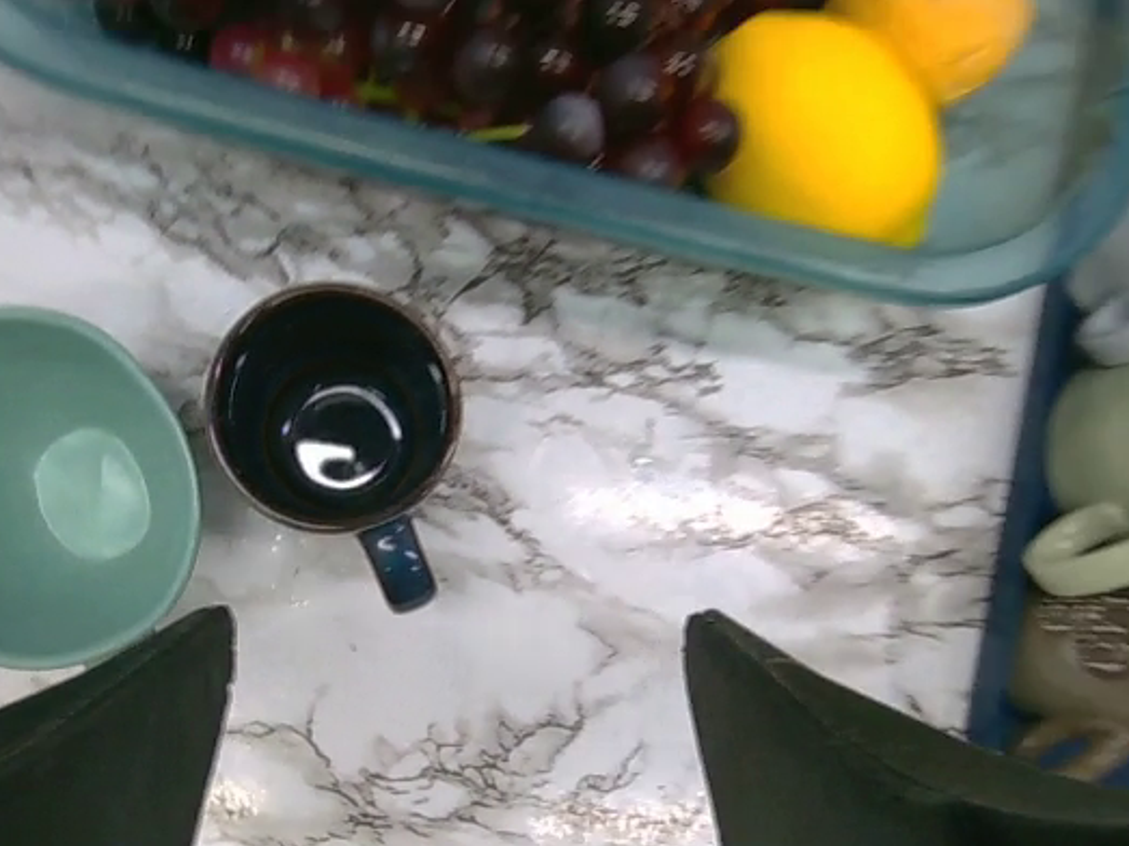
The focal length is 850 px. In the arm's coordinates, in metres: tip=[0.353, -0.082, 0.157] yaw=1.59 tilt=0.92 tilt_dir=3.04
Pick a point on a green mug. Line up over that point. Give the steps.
Green mug: at (1114, 421)
Spot straight below the gripper: (422, 605)
Offset right in the image: about 0.250 m
Offset up in the image: about 0.062 m
Image right, in the arm's axes = (cos(yaw), sin(yaw)) = (cos(1.59), sin(1.59)) = (-0.019, 1.000)
Image up, in the arm's axes = (-sin(yaw), cos(yaw)) = (-1.000, -0.019)
Move = offset right * image right + offset up * image up = 0.250 * (-0.019, 1.000) + 0.062 * (-1.000, -0.019) = (-0.067, 0.249) m
Goal = tip + move = (0.353, -0.082) + (-0.067, 0.249) = (0.286, 0.167) m
Distance to move = sqrt((-0.067)^2 + 0.249^2) = 0.258 m
Lined up before the move (within 0.02 m)? 0.258 >= 0.02, so no
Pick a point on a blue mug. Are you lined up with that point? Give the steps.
Blue mug: at (331, 389)
Spot straight below the gripper: (422, 605)
Offset right in the image: about -0.026 m
Offset up in the image: about 0.069 m
Image right, in the arm's axes = (cos(yaw), sin(yaw)) = (cos(1.59), sin(1.59)) = (-0.019, 1.000)
Image up, in the arm's axes = (-sin(yaw), cos(yaw)) = (-1.000, -0.019)
Move = offset right * image right + offset up * image up = -0.026 * (-0.019, 1.000) + 0.069 * (-1.000, -0.019) = (-0.069, -0.027) m
Goal = tip + move = (0.353, -0.082) + (-0.069, -0.027) = (0.284, -0.109) m
Distance to move = sqrt((-0.069)^2 + (-0.027)^2) = 0.074 m
Lined up (within 0.02 m)? 0.074 >= 0.02, so no
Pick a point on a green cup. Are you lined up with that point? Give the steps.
Green cup: at (20, 490)
Spot straight below the gripper: (422, 605)
Offset right in the image: about -0.122 m
Offset up in the image: about 0.034 m
Image right, in the arm's axes = (cos(yaw), sin(yaw)) = (cos(1.59), sin(1.59)) = (-0.019, 1.000)
Image up, in the arm's axes = (-sin(yaw), cos(yaw)) = (-1.000, -0.019)
Move = offset right * image right + offset up * image up = -0.122 * (-0.019, 1.000) + 0.034 * (-1.000, -0.019) = (-0.032, -0.123) m
Goal = tip + move = (0.353, -0.082) + (-0.032, -0.123) = (0.321, -0.205) m
Distance to move = sqrt((-0.032)^2 + (-0.123)^2) = 0.127 m
Lined up (within 0.02 m)? 0.127 >= 0.02, so no
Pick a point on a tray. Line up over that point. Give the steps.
Tray: at (1052, 147)
Spot straight below the gripper: (422, 605)
Offset right in the image: about 0.254 m
Offset up in the image: about 0.176 m
Image right, in the arm's axes = (cos(yaw), sin(yaw)) = (cos(1.59), sin(1.59)) = (-0.019, 1.000)
Image up, in the arm's axes = (-sin(yaw), cos(yaw)) = (-1.000, -0.019)
Move = offset right * image right + offset up * image up = 0.254 * (-0.019, 1.000) + 0.176 * (-1.000, -0.019) = (-0.181, 0.251) m
Goal = tip + move = (0.353, -0.082) + (-0.181, 0.251) = (0.172, 0.169) m
Distance to move = sqrt((-0.181)^2 + 0.251^2) = 0.309 m
Lined up before the move (within 0.02 m)? 0.309 >= 0.02, so no
